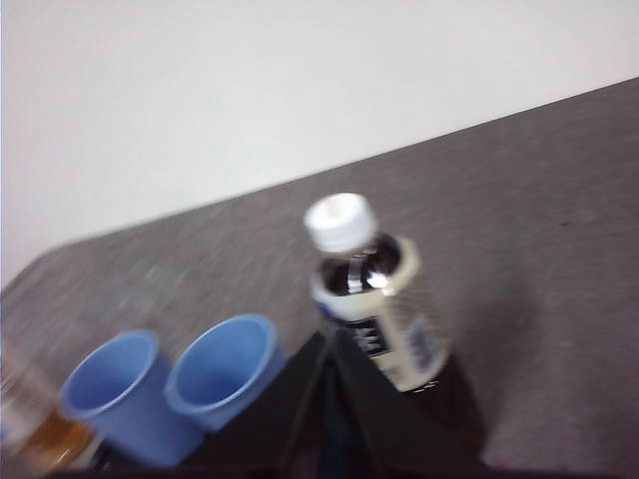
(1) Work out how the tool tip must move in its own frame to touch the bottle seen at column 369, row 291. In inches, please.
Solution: 0.8 inches right; 1.4 inches down; 3.9 inches forward.
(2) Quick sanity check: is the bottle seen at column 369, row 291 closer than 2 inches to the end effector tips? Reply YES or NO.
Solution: NO
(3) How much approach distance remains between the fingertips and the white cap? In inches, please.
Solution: 4.3 inches forward.
